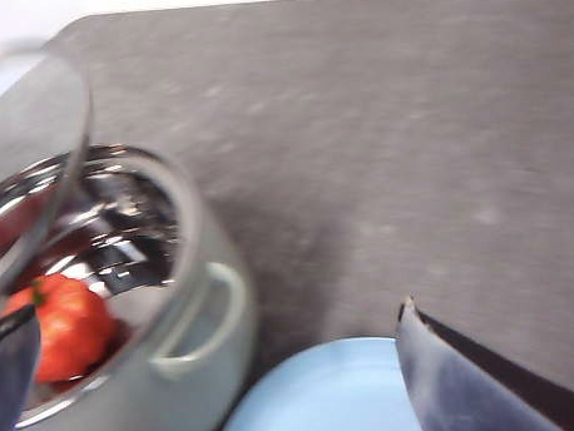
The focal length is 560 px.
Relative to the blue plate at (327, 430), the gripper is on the left.
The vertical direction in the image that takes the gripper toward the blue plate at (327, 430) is down.
